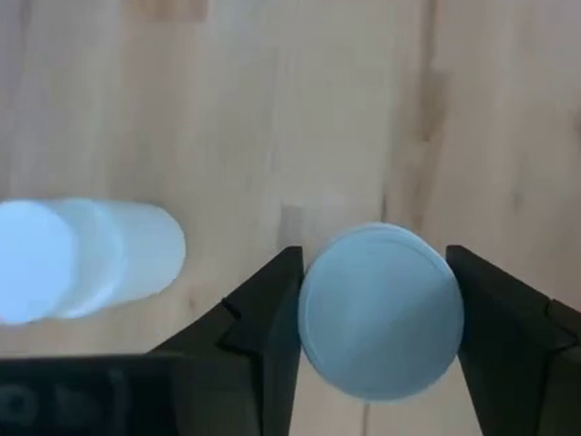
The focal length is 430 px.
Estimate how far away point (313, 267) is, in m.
0.091
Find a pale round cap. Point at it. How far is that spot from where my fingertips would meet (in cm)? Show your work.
Where the fingertips would meet: at (384, 269), depth ~ 10.9 cm
Pale round cap: at (17, 253), depth ~ 12.2 cm
Ahead = object depth - fingertip depth = 12.2 - 10.9 = 1.3 cm
Right of the fingertips ~ -10.3 cm
Down from the fingertips ~ -0.2 cm
Straight-line distance = sqrt(ahead**2 + right**2 + down**2) = sqrt(1.3**2 + (-10.3)**2 + (-0.2)**2) = 10.4 cm
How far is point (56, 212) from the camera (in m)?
0.125
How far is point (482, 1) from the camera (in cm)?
18.7
